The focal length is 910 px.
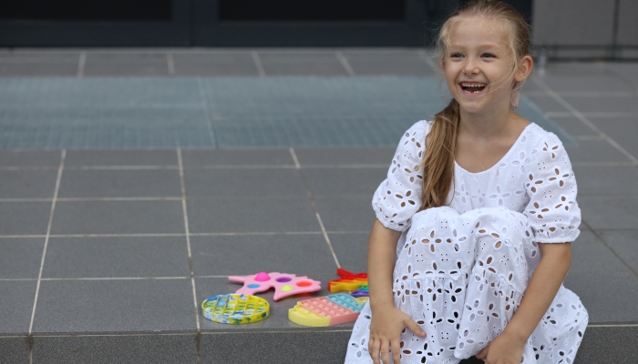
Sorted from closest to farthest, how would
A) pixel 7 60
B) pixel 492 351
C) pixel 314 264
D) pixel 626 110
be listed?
pixel 492 351 < pixel 314 264 < pixel 626 110 < pixel 7 60

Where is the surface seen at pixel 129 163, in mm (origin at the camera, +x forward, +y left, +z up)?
(3738, 778, 77)

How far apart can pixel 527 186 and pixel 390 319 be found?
0.43 m

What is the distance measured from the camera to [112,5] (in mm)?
6020

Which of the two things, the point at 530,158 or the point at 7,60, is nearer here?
the point at 530,158

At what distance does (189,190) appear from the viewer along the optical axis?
3428mm

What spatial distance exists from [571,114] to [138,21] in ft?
9.75

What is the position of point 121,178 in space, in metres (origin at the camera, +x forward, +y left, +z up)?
(3.54, 0.77, 0.01)

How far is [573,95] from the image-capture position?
5.03 metres

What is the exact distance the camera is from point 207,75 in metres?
5.37

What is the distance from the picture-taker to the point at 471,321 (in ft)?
6.34

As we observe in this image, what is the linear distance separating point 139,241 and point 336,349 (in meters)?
0.90

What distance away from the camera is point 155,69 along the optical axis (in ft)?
18.0

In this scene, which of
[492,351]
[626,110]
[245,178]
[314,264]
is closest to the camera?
[492,351]

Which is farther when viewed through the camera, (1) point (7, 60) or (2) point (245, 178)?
(1) point (7, 60)

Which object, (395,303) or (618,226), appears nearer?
(395,303)

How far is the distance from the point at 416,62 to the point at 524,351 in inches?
161

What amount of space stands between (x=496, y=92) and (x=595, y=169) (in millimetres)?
1894

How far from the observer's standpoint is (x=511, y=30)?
1989 mm

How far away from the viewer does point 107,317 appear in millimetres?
2309

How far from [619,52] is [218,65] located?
8.78ft

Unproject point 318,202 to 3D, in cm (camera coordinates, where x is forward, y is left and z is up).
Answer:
(333, 0, -8)

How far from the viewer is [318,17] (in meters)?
6.22
